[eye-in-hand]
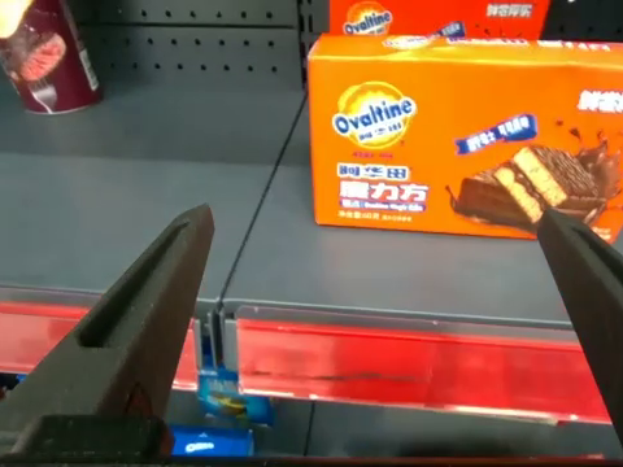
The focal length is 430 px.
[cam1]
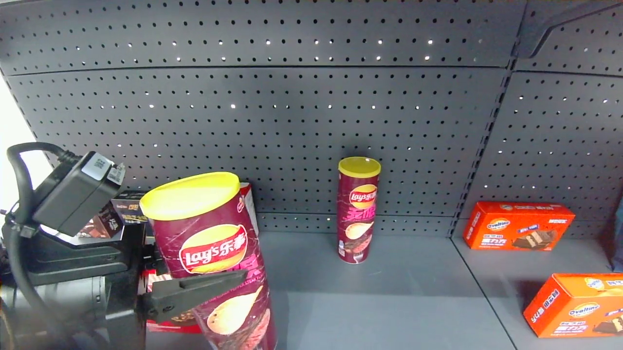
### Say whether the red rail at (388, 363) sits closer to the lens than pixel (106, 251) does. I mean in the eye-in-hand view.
yes

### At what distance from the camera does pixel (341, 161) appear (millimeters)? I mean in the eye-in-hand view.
220 millimetres

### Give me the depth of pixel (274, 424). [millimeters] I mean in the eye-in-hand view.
572 millimetres

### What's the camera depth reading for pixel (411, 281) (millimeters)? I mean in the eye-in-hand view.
217 millimetres

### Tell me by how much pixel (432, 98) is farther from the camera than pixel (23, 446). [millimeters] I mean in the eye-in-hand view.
130 millimetres

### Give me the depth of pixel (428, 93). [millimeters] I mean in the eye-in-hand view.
191 millimetres

